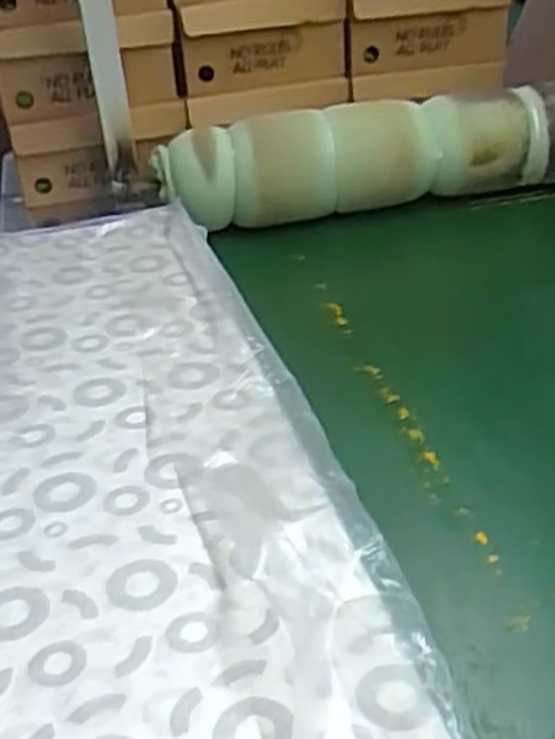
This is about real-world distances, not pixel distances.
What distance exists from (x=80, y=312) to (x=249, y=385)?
247mm

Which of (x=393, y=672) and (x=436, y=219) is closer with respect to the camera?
(x=393, y=672)

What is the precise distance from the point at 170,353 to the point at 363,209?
1.876ft

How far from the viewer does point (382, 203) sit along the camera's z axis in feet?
4.46

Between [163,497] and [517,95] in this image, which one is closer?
[163,497]

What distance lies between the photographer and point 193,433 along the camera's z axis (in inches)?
30.56

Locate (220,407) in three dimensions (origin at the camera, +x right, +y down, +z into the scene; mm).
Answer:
(-52, 35, 813)

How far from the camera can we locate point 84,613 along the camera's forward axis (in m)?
0.60

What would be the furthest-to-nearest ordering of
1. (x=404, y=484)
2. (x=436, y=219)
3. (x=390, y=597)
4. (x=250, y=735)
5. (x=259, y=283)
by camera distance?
(x=436, y=219), (x=259, y=283), (x=404, y=484), (x=390, y=597), (x=250, y=735)

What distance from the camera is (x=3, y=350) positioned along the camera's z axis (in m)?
0.91

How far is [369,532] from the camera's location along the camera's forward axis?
0.62m

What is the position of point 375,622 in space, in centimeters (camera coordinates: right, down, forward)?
(6.2, 16.0, 55.6)

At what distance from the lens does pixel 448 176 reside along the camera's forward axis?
133.5 centimetres

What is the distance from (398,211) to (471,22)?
13.16 inches

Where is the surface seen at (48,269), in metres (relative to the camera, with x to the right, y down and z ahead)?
(-0.266, -0.116, 1.063)

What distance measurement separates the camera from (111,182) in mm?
1286

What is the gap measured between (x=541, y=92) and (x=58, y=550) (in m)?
1.09

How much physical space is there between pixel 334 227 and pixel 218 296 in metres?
0.39

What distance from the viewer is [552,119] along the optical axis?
135.4 cm

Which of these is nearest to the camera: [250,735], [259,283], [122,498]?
[250,735]

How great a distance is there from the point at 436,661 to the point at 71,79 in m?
1.02

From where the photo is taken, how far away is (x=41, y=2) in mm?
1247

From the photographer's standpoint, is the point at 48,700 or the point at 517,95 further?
the point at 517,95
